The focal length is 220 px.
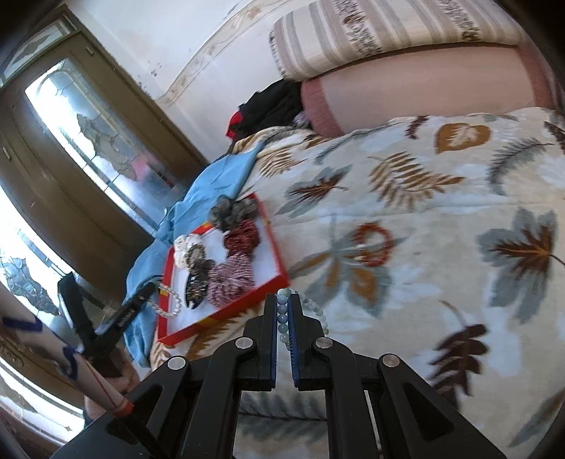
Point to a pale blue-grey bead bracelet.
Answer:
(314, 311)

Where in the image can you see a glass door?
(88,141)

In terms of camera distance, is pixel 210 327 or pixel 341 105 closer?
pixel 210 327

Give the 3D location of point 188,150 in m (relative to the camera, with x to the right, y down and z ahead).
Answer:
(-0.568, -0.584, 1.183)

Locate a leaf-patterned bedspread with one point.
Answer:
(441,212)

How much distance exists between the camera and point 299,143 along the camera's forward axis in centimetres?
59.8

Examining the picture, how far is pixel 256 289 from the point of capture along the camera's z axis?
0.929ft

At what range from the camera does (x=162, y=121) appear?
40.32 inches

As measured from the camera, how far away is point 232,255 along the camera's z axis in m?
0.356

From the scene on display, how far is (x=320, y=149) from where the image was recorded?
511 mm

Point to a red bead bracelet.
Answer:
(374, 245)

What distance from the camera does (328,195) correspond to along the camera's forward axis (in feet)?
1.196

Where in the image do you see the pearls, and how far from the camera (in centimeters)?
(170, 304), 40.2 centimeters

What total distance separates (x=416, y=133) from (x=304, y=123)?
39.0 cm

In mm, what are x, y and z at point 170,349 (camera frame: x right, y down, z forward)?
(-203, 197, 333)

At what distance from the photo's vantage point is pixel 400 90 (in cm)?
37.0

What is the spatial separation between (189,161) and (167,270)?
0.984 meters

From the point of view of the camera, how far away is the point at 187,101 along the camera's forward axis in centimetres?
100.0

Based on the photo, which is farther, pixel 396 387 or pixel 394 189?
pixel 394 189

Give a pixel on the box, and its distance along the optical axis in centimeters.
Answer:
(279, 261), 30.5 centimeters

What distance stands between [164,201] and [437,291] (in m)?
1.281

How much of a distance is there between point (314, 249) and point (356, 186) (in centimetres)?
13.5

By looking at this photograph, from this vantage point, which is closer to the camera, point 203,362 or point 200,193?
point 203,362
